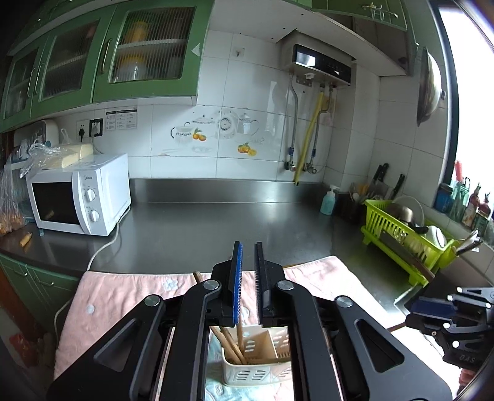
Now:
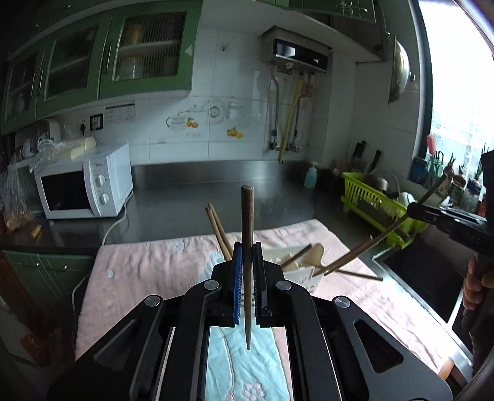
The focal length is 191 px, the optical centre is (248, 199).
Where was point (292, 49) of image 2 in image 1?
[313, 58]
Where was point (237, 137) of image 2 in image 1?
[250, 153]
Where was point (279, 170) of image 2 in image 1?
[294, 193]
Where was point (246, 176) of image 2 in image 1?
[257, 198]
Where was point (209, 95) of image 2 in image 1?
[220, 104]
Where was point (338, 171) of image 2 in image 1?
[358, 197]
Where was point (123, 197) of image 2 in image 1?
[117, 214]
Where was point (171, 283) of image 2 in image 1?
hidden
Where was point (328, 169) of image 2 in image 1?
[347, 194]
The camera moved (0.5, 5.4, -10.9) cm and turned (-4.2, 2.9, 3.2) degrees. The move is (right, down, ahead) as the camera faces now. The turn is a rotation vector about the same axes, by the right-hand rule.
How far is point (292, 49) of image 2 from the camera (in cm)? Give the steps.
In image 1: (313, 58)
Lens distortion: too large to triangulate
Depth ≈ 71.6 cm
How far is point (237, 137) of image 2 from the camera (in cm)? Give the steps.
In image 1: (250, 153)
Lens distortion: small
Corrected for the turn = (250, 153) rotated by (4.2, -2.9, -3.2) degrees = (237, 138)
Disparity in y = 138 − 137 = 1 px, too small to triangulate
Depth ≈ 103.2 cm
